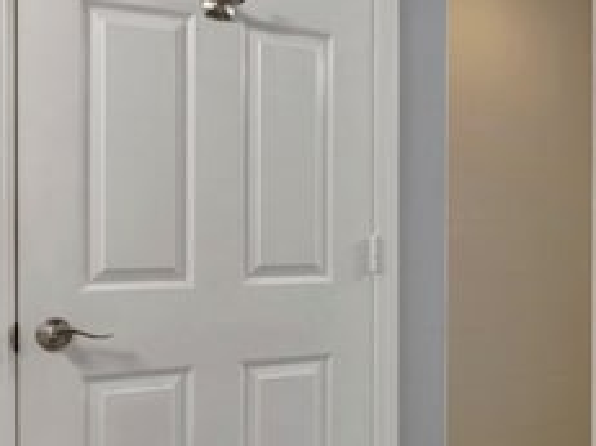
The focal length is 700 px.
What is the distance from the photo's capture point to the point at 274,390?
1676 millimetres

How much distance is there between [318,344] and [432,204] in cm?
46

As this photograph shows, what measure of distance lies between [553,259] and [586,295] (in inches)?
11.1

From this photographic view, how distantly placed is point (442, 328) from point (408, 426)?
27cm

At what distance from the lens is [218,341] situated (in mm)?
1635

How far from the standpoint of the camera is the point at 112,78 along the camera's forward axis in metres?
1.58

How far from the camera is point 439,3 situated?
1.81m

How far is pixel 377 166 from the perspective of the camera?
174cm

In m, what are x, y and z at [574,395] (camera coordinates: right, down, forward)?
(1.32, 0.83, 3.11)

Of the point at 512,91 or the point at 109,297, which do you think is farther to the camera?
the point at 512,91

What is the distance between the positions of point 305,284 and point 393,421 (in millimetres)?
416

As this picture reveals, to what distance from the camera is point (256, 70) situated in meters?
1.67

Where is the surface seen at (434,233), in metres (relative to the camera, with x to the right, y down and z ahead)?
(0.37, 0.03, 1.81)

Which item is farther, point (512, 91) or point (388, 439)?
point (512, 91)

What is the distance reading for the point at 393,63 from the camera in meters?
1.75

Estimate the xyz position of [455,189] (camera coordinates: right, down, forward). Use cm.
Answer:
(69, -15, 294)

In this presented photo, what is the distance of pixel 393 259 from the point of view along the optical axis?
1751 mm

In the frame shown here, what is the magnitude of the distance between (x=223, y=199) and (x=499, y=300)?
70.3 inches

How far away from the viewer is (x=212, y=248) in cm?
163

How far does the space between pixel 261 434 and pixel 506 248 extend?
5.71 feet

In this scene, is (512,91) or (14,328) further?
(512,91)
